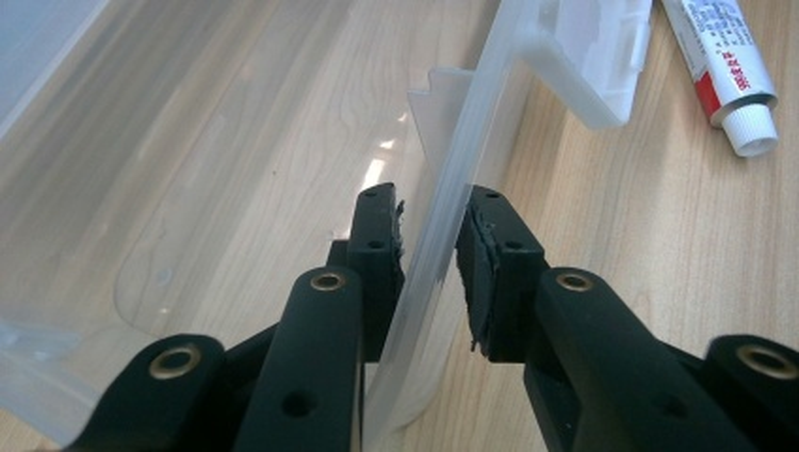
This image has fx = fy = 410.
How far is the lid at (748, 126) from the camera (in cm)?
16.9
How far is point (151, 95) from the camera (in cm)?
25.6
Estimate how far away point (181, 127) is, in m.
0.245
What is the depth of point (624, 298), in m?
0.160
